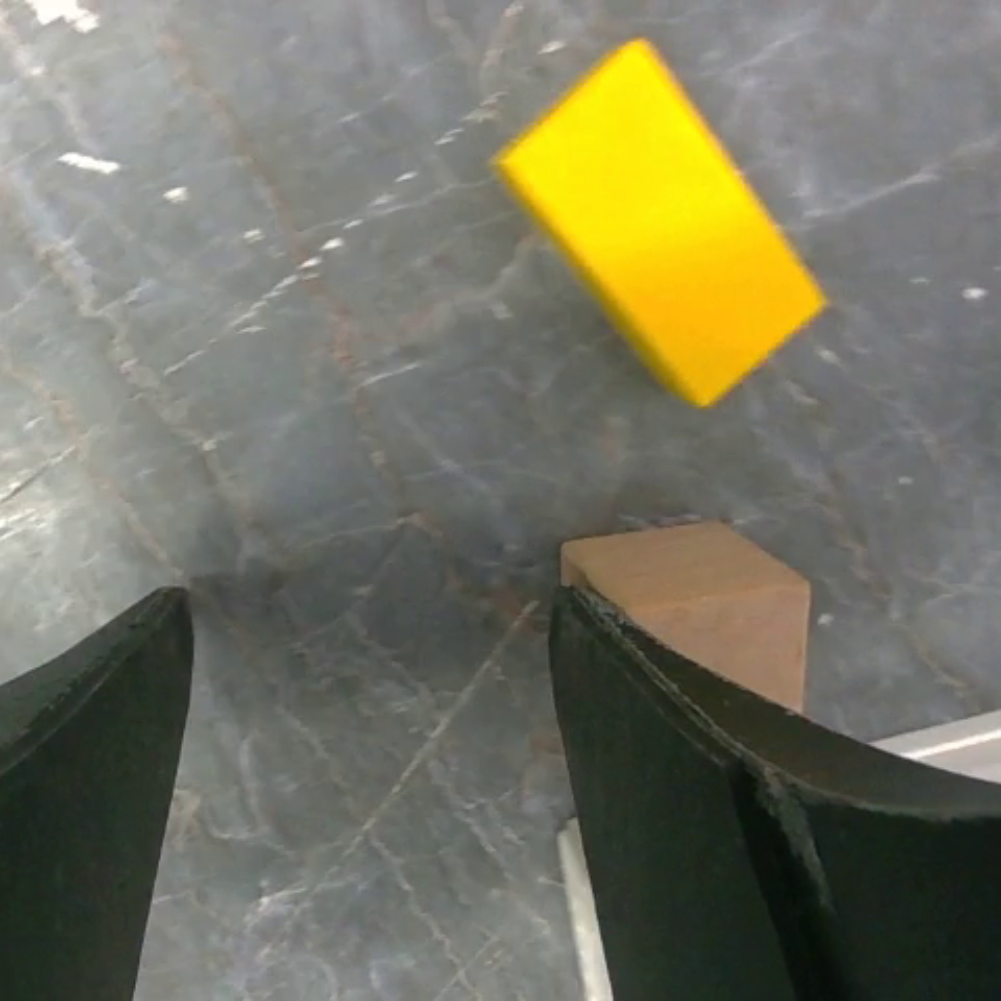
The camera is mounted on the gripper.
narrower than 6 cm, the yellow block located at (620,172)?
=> yes
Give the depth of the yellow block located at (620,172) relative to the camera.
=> roughly 13 cm
